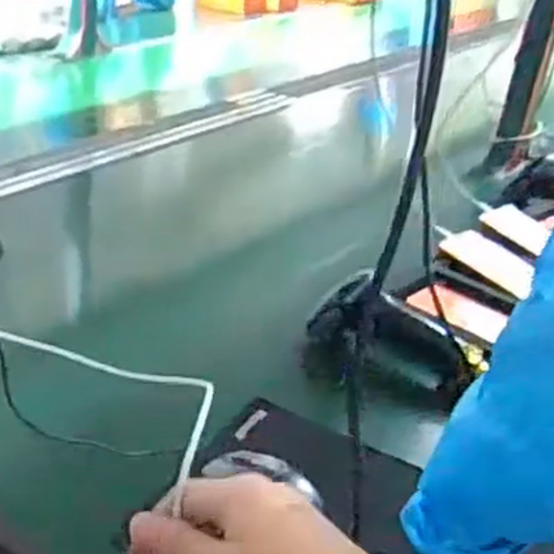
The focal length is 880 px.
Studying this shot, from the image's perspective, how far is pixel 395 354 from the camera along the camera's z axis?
34.42 inches

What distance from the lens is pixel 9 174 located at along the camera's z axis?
49.16 inches

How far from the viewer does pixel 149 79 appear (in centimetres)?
247.0

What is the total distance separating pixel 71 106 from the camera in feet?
6.155

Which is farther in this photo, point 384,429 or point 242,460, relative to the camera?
point 384,429

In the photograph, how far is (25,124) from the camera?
1835 mm

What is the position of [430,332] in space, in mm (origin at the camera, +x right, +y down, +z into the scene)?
(142, 55, 861)

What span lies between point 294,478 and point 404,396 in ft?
0.672

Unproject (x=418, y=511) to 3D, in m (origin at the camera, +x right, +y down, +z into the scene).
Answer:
(0.095, 0.159, 0.600)

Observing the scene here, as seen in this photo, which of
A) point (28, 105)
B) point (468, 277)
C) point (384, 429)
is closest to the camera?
point (384, 429)

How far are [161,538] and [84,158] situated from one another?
969 millimetres

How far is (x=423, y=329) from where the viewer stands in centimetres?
86.4

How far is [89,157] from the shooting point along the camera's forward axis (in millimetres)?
1312

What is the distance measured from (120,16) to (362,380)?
68.84 inches

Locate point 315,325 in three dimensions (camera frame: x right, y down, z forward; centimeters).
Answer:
(3.7, 5.1, 90.6)

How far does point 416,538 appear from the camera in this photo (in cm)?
60.1

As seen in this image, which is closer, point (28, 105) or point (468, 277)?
point (468, 277)

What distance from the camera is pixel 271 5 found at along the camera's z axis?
2396mm

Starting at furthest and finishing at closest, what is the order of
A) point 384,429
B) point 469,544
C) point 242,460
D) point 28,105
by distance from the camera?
point 28,105 → point 384,429 → point 242,460 → point 469,544

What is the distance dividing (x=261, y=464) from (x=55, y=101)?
54.31 inches

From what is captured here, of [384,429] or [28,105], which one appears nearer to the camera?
[384,429]

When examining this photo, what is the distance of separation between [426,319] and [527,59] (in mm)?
670

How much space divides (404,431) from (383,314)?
0.115 metres
